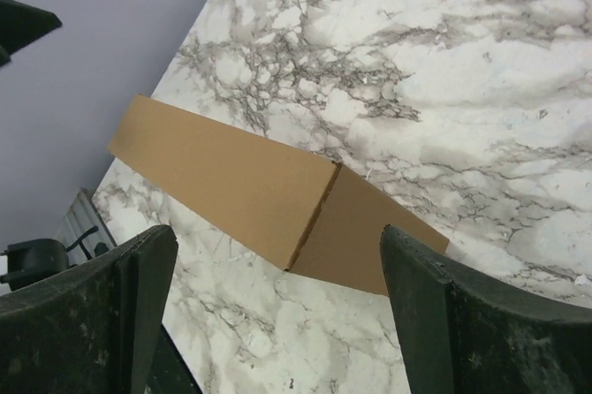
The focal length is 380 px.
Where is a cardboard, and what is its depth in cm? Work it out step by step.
Location: (284, 199)
Edge pixels: (250, 249), (300, 150)
Span in pixels = √((300 − 250)² + (249 − 150)²) = 111 px
Physical span ≈ 6.0 cm
Depth = focal length × physical span / span in pixels = 380 × 6.0 / 111 = 20.5 cm
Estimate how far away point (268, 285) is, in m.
0.424
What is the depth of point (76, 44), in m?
0.691
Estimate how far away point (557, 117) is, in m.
0.303
